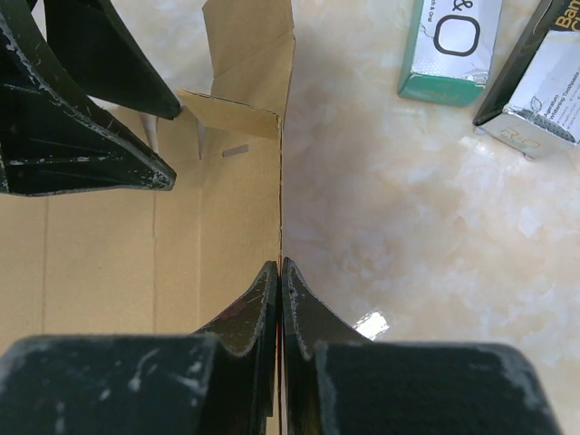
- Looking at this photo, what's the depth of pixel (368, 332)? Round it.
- 25 cm.
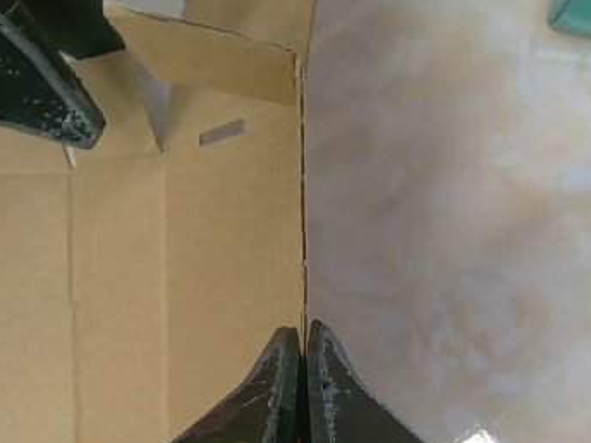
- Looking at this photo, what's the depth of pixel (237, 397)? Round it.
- 10 cm.
